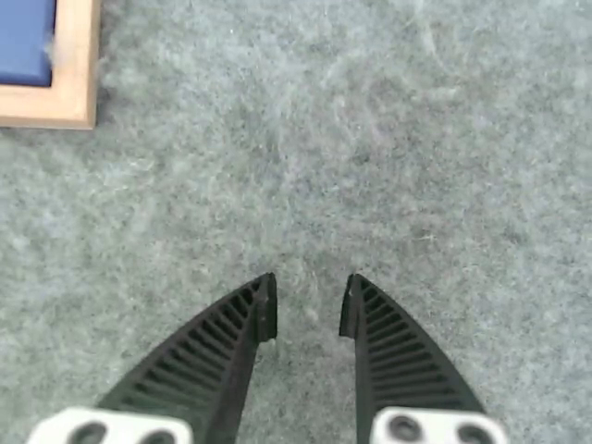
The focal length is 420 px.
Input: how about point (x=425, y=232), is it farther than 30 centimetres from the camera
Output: no
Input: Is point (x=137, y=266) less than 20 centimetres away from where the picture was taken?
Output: yes
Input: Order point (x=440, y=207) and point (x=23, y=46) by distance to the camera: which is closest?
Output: point (x=23, y=46)
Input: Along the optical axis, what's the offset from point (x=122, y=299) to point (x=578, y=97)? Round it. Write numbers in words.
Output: four centimetres
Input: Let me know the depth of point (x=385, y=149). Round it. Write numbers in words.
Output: fifteen centimetres
